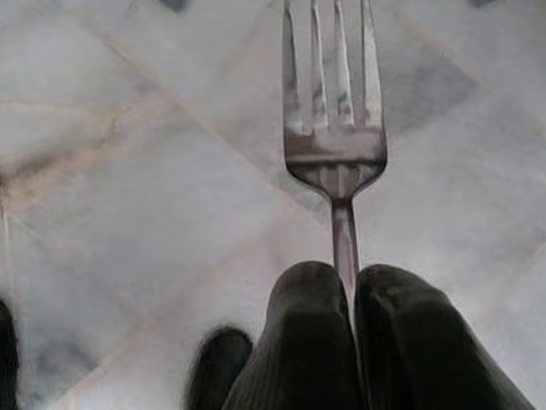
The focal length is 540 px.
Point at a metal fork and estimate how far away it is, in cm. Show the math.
Pixel: (338, 155)
Endpoints: (285, 152), (386, 142)
Apparent size = sqrt((386 - 285)**2 + (152 - 142)**2) = 101 px
True size ~ 2.3 cm
Depth = focal length * true size / apparent size = 540 * 2.3 / 101 = 12.3 cm
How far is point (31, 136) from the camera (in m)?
0.681
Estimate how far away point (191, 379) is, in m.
0.644
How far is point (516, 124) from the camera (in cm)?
64.2
